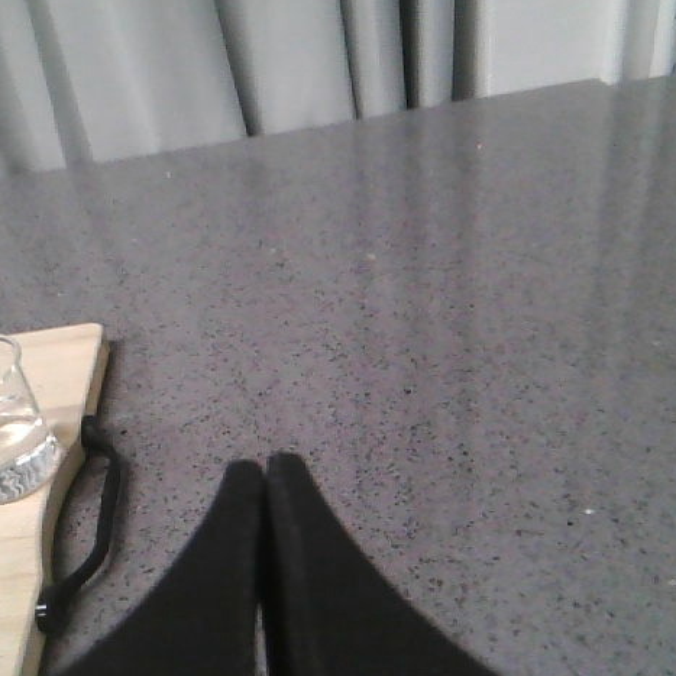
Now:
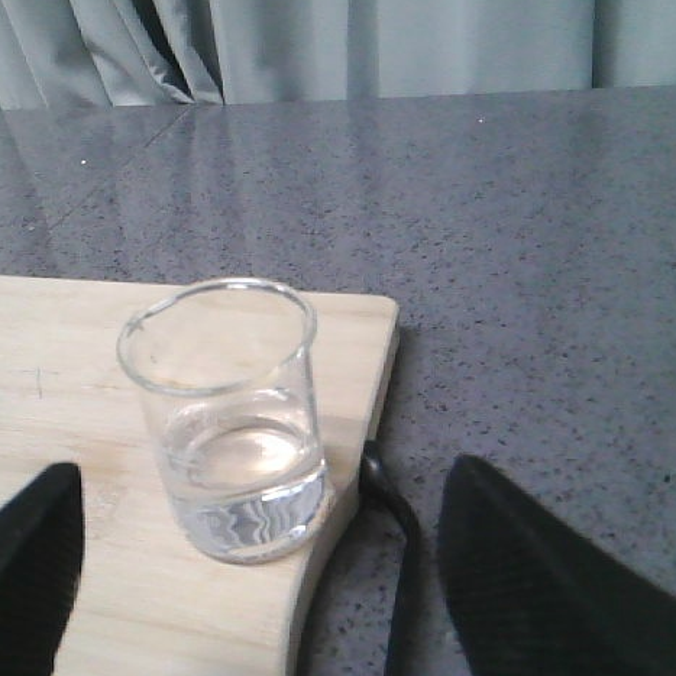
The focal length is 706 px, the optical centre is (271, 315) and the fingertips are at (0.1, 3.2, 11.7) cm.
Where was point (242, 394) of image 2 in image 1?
out of view
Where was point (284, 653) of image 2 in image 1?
[39, 536]
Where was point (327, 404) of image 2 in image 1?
[57, 400]
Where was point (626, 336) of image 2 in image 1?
[249, 317]
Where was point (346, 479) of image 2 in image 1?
[71, 441]
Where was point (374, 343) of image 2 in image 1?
[87, 355]
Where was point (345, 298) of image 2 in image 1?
[66, 330]
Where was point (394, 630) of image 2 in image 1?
[103, 511]
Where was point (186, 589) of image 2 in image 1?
out of view
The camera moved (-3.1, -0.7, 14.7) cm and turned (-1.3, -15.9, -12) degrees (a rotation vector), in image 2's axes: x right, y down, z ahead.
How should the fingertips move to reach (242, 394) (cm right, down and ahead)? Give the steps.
In image 1: out of view, so can't triangulate
Depth ~ 15.7 cm
Right of the camera = (x - centre x) * depth / focal length = (242 - 271) * 15.7 / 706 = -0.6 cm
Down from the camera = (y - centre y) * depth / focal length = (394 - 315) * 15.7 / 706 = 1.8 cm
From the fingertips = (right, down, depth) - fingertips = (-0.6, 1.8, 15.7) - (0.1, 3.2, 11.7) = (-0.7, -1.4, 4.0) cm
Is that point where the fingertips would close? no
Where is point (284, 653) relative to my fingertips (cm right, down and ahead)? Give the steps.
In image 1: (39, 536)
Lens distortion: small
Without the rotation = (39, 536) rotated by (1.3, 15.9, 12) degrees = (206, 477)
Disparity in y = 477 - 653 = -176 px
Pixels from centre = 477 - 315 = 162 px
Depth = (focal length * move down - pixels from centre * move ahead) / disparity = (706 * (-0.7) - 162 * 14.7) / (-176) = (-494.2 - 2381.4) / (-176) = -2875.6 / (-176) = 16.3 cm
Right of the camera = (x - centre x) * depth / focal length = (284 - 271) * 16.3 / 706 = 0.3 cm
Down from the camera = (y - centre y) * depth / focal length = (653 - 315) * 16.3 / 706 = 7.8 cm
From the fingertips = (right, down, depth) - fingertips = (0.3, 7.8, 16.3) - (0.1, 3.2, 11.7) = (0.2, 4.6, 4.6) cm
Is that point where the fingertips would close? no
